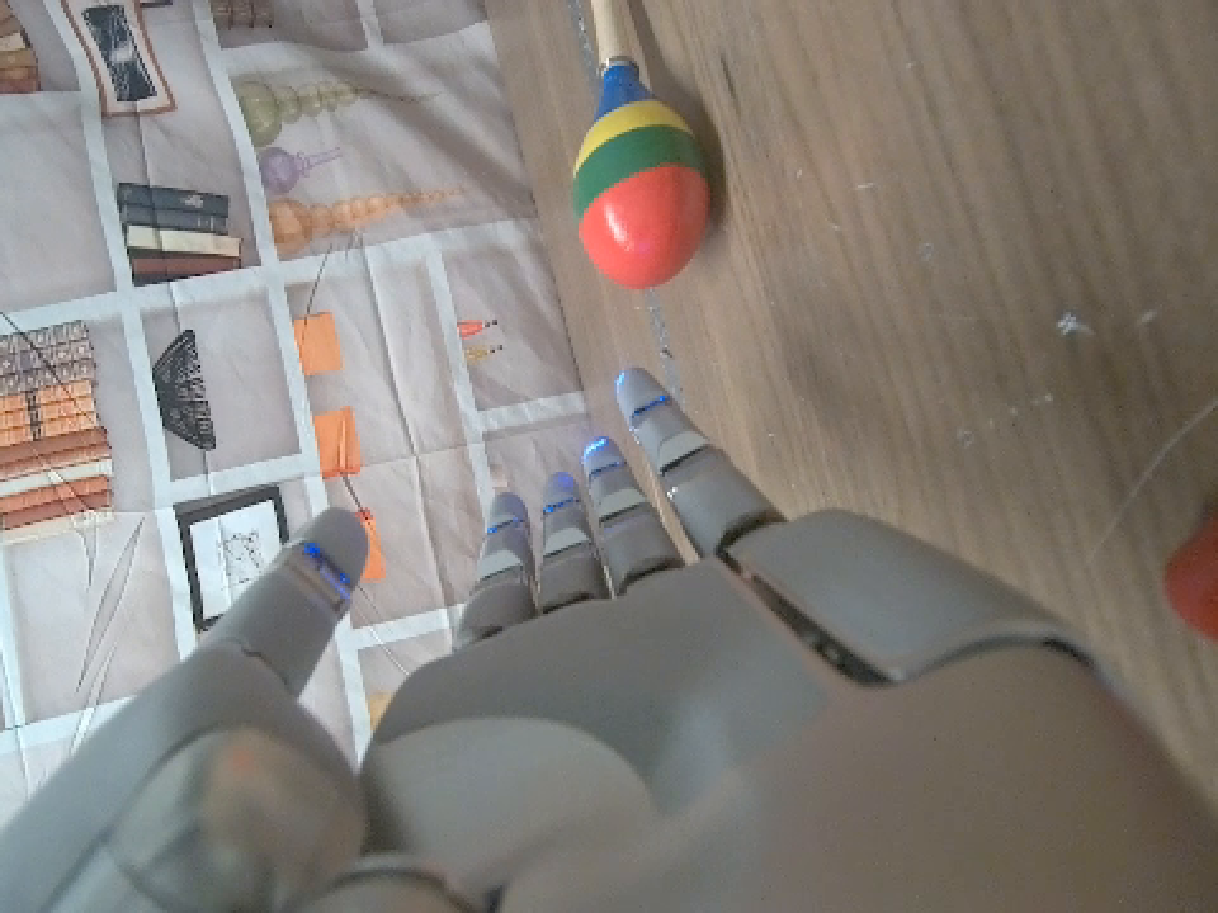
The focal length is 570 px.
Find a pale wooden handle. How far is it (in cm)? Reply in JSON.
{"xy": [617, 36], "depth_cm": 25.3}
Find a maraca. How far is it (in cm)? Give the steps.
Position in the image: (640, 163)
Edge pixels: (582, 144), (696, 144)
Apparent size = 696 - 582 = 114 px
True size ≈ 4.4 cm
Distance = focal length · true size / apparent size = 570 · 4.4 / 114 = 22.0 cm
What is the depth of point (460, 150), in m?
0.594
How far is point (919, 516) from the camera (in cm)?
16.8
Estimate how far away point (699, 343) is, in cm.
28.8
